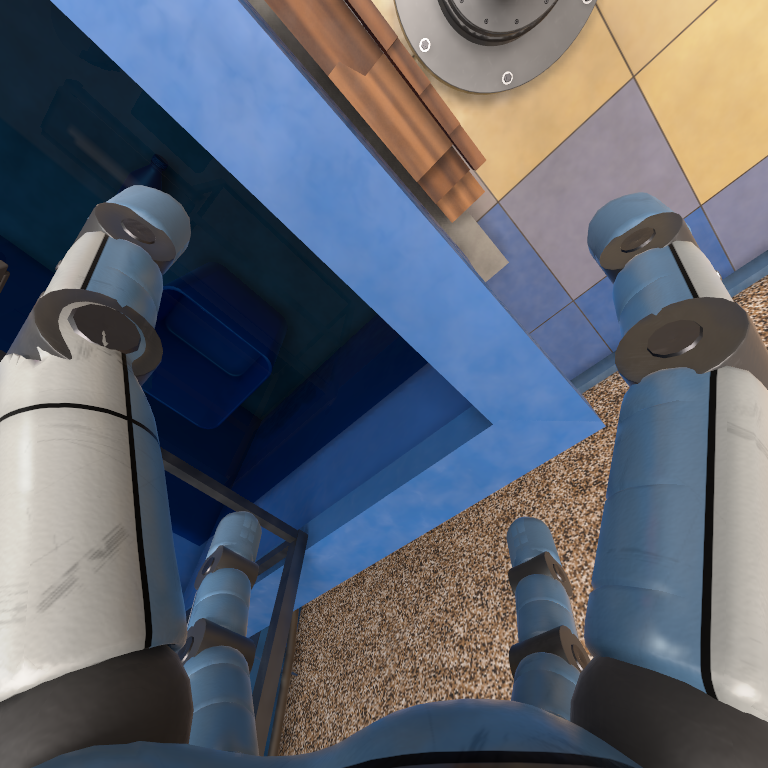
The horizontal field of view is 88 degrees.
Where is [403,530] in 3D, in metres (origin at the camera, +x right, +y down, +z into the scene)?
(0.030, 0.225, 0.613)

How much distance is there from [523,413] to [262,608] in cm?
59.9

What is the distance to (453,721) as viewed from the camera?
0.029m

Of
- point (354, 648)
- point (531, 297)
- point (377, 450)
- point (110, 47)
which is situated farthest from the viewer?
point (354, 648)

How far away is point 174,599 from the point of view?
46mm

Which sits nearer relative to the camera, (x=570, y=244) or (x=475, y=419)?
(x=475, y=419)

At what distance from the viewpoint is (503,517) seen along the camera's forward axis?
4.447 ft

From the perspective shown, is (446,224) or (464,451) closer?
(464,451)

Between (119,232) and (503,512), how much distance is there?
1448mm

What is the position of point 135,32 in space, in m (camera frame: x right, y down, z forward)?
(-0.191, -0.270, 0.307)

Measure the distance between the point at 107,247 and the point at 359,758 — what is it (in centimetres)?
8.6

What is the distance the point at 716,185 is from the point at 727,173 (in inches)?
1.38

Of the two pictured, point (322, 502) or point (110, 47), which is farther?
point (322, 502)

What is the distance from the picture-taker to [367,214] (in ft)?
1.226

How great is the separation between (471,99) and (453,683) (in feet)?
5.198

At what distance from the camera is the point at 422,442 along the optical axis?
0.594m

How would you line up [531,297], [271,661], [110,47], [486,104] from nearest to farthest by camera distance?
[110,47], [271,661], [486,104], [531,297]

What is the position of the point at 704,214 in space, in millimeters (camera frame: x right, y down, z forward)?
(949, -502, 1182)

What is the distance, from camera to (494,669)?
1.062 m

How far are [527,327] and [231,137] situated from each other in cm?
121.4

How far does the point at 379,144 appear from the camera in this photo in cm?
103.8

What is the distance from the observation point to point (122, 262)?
0.074 metres

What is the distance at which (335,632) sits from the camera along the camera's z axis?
1597 mm
